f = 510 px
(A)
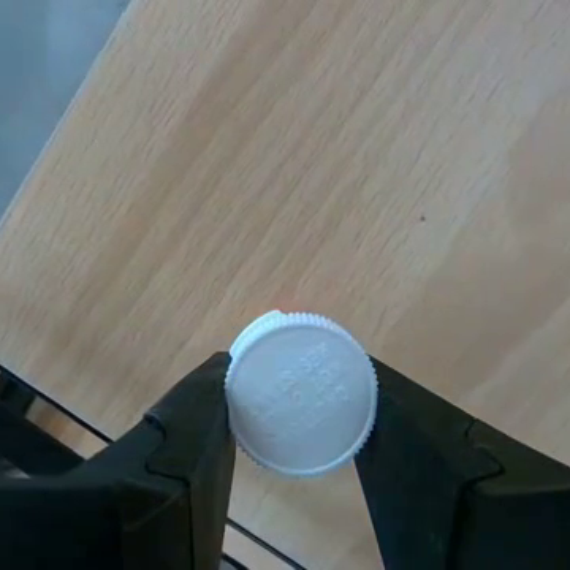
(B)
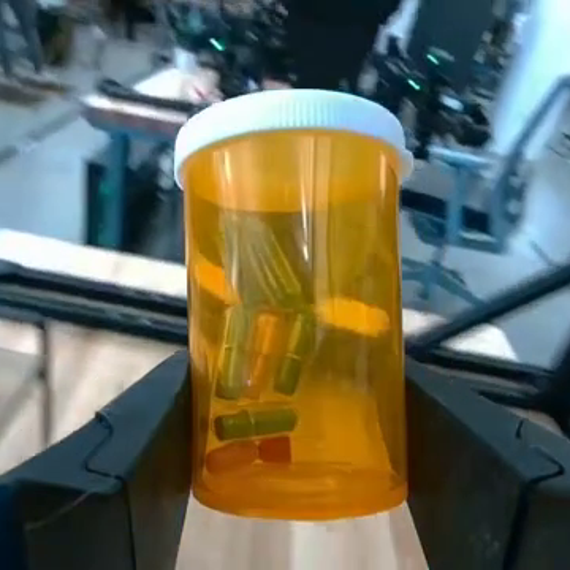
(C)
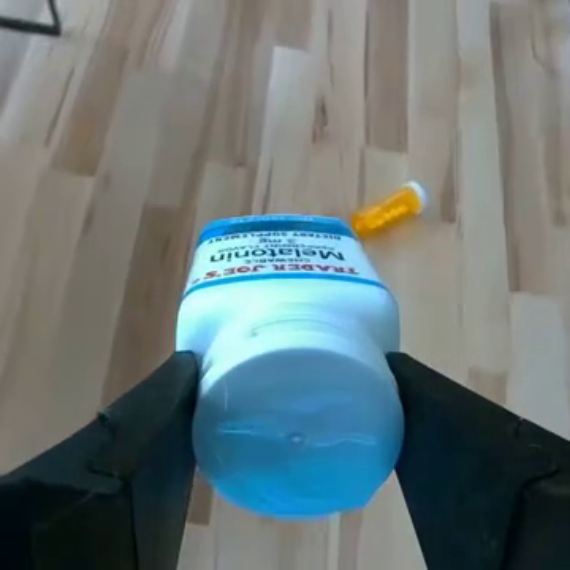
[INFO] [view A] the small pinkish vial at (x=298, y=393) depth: 8.7 cm
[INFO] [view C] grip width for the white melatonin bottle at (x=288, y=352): 3.4 cm
